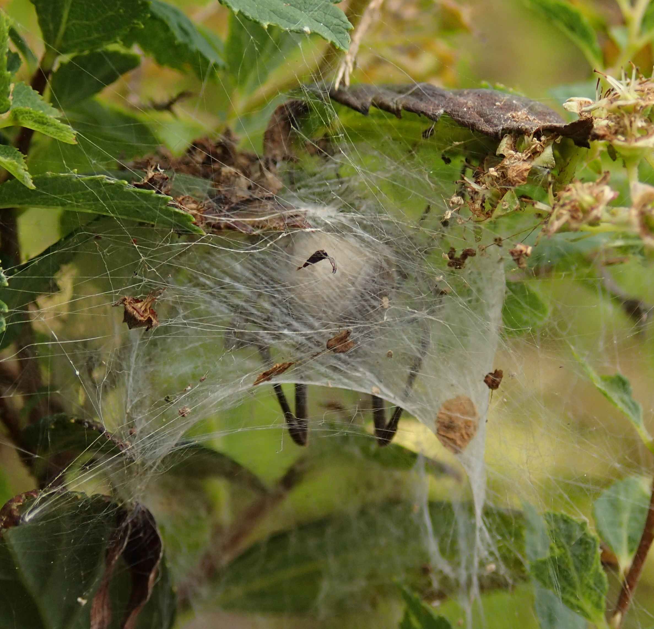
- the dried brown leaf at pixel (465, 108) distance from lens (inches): 3.6
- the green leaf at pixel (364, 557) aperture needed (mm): 15
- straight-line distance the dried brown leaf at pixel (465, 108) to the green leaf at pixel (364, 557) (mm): 72
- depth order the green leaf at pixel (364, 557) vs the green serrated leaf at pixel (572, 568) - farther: green leaf
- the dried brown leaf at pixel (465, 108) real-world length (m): 0.031
